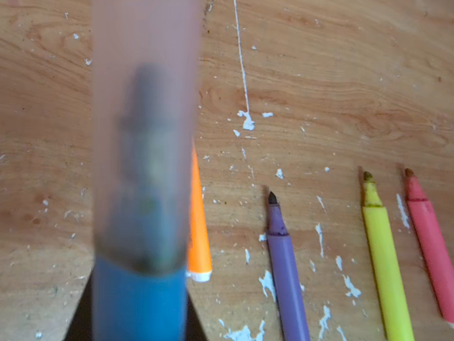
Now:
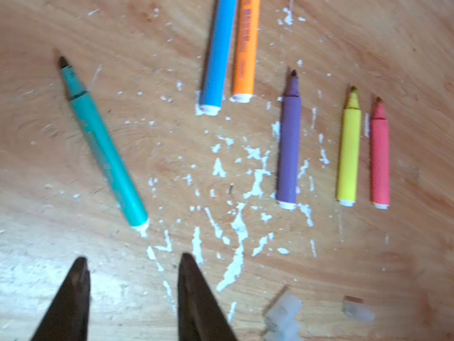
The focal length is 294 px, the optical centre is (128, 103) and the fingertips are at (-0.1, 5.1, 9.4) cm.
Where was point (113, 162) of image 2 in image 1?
out of view
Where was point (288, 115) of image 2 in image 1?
[278, 261]
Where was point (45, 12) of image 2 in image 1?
out of view
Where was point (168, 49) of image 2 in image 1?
[73, 249]
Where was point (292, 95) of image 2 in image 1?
[276, 234]
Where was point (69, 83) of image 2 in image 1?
out of view
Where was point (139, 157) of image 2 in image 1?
out of view
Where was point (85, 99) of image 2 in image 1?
out of view
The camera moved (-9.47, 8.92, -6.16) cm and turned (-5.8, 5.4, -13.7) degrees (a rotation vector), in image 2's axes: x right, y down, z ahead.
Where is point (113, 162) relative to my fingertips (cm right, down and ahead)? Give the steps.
In image 1: out of view, so can't triangulate
Depth ≈ 19.6 cm
Right of the camera ≈ -0.9 cm
Down from the camera ≈ 3.7 cm
Offset = (right, down, depth) − fingertips = (-0.9, 3.7, 19.6) − (-0.1, 5.1, 9.4) = (-0.8, -1.4, 10.2) cm
Is that point where the fingertips would close? no
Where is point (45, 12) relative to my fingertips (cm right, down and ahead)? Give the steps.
In image 1: out of view, so can't triangulate
Depth ≈ 19.2 cm
Right of the camera ≈ -5.4 cm
Down from the camera ≈ -5.5 cm
Offset = (right, down, depth) − fingertips = (-5.4, -5.5, 19.2) − (-0.1, 5.1, 9.4) = (-5.3, -10.6, 9.8) cm
Is that point where the fingertips would close? no
